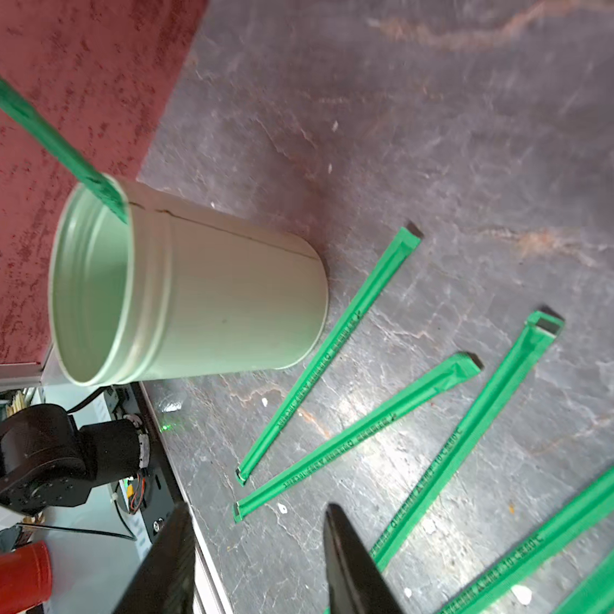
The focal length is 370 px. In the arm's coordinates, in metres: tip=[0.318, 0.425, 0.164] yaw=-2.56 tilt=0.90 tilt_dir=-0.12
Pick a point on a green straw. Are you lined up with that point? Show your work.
Green straw: at (457, 368)
Where the gripper would land if it went straight down: (454, 431)
Offset right in the image ≈ 0.001 m
Offset up in the image ≈ 0.033 m
Image right, in the arm's axes = (cos(yaw), sin(yaw)) = (cos(-2.56), sin(-2.56)) = (-0.836, -0.549)
Image up, in the arm's axes = (-sin(yaw), cos(yaw)) = (0.549, -0.836)
Move = offset right × image right + offset up × image up = 0.001 × (-0.836, -0.549) + 0.033 × (0.549, -0.836) = (0.017, -0.028) m
Goal = tip + move = (0.318, 0.425) + (0.017, -0.028) = (0.335, 0.397) m
Distance to move = √(0.017² + (-0.028)²) = 0.033 m
Lined up (within 0.02 m)? 0.033 ≥ 0.02, so no
